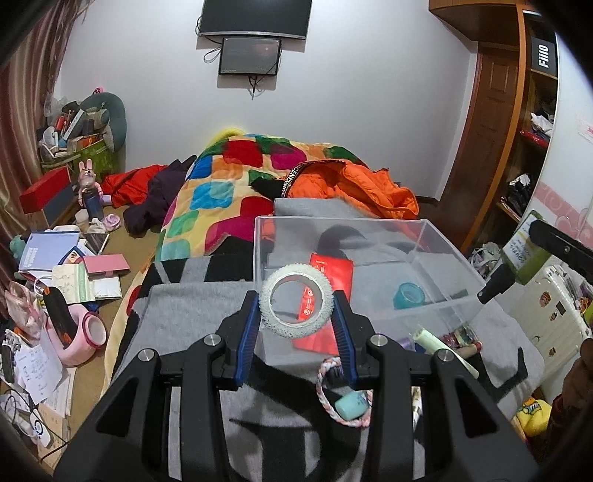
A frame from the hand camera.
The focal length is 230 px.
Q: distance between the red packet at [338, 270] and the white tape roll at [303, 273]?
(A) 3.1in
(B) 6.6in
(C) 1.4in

(B)

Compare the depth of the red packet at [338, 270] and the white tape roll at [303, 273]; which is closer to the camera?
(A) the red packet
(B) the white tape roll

(B)

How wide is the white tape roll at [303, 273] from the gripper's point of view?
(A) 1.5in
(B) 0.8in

(A)

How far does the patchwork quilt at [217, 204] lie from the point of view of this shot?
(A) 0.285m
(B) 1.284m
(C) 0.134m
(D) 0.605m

(D)

